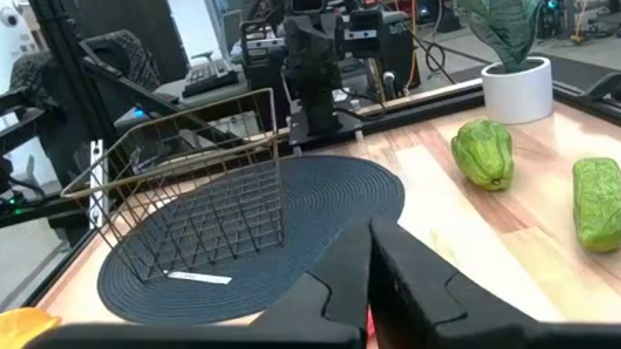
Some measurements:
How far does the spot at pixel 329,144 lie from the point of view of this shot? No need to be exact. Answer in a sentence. The camera sees the spot at pixel 329,144 at a depth of 69 centimetres.
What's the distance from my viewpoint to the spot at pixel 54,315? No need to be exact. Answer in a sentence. The spot at pixel 54,315 has a depth from the camera of 45 centimetres.
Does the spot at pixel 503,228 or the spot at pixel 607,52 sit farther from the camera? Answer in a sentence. When the spot at pixel 503,228 and the spot at pixel 607,52 are compared by camera distance, the farther is the spot at pixel 607,52.
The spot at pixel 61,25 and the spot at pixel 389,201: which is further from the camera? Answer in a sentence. Between the spot at pixel 61,25 and the spot at pixel 389,201, the one lying at greater depth is the spot at pixel 61,25.
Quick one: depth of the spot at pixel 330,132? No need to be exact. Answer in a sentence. The distance between the lens and the spot at pixel 330,132 is 71 centimetres.
